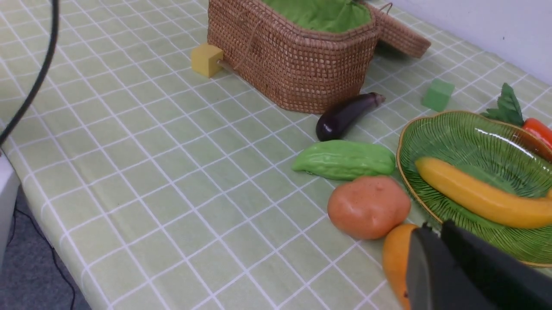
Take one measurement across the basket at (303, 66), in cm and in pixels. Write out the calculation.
Actual size ≈ 22.9 cm
Edge pixels: (224, 54), (370, 60)
Apparent size = √((370 − 224)² + (60 − 54)²) = 146 px
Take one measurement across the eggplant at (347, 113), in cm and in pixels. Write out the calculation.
Actual size ≈ 3.7 cm
Edge pixels: (338, 102), (355, 122)
Apparent size = √((355 − 338)² + (122 − 102)²) = 26 px
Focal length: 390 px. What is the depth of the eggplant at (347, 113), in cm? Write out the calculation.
Distance from the camera = focal length × actual size ÷ apparent size = 390 × 3.7 ÷ 26 = 55.5 cm
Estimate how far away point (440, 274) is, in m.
0.086
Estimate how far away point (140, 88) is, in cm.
57.3
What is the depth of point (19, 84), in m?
0.544
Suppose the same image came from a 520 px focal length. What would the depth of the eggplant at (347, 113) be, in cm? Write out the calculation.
Distance from the camera = focal length × actual size ÷ apparent size = 520 × 3.7 ÷ 26 = 74.0 cm
